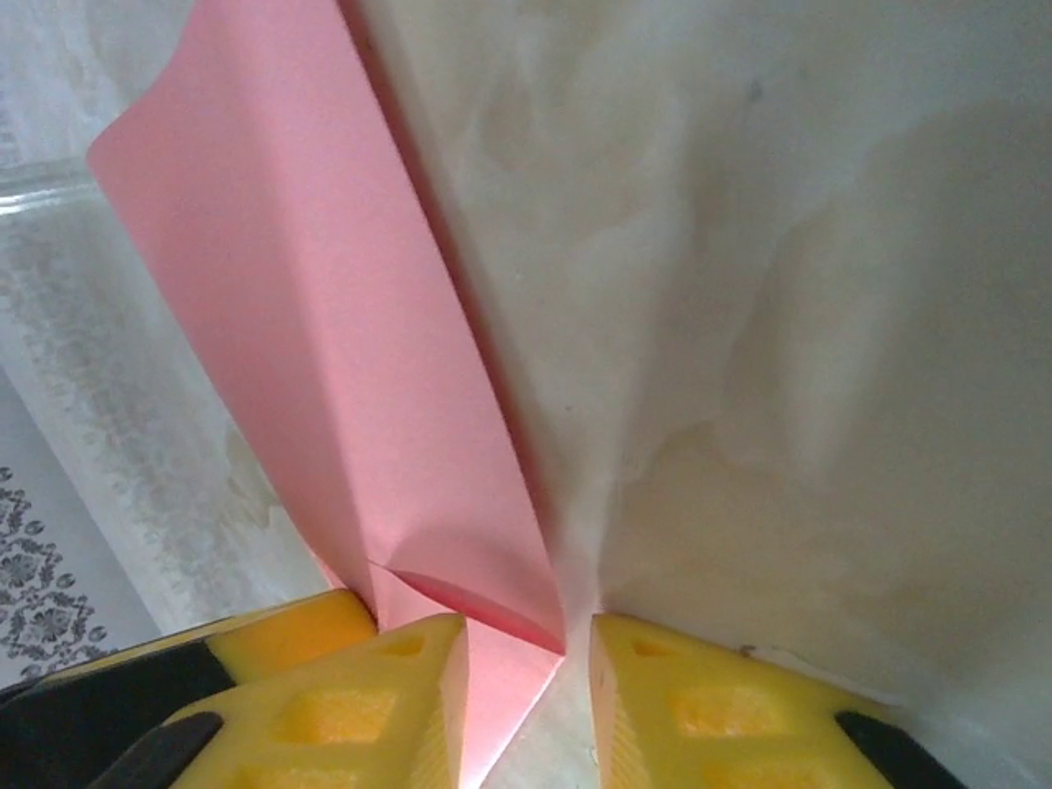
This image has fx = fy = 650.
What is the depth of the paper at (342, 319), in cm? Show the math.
Real size ~ 12.3 cm
Edge pixels: (184, 32), (544, 686)
Size in pixels = sqrt((544 - 184)**2 + (686 - 32)**2) = 747 px
Depth = focal length * real size / size in pixels = 650 * 12.3 / 747 = 10.7 cm
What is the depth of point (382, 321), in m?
0.10
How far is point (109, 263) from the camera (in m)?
0.20
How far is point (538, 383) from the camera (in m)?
0.08
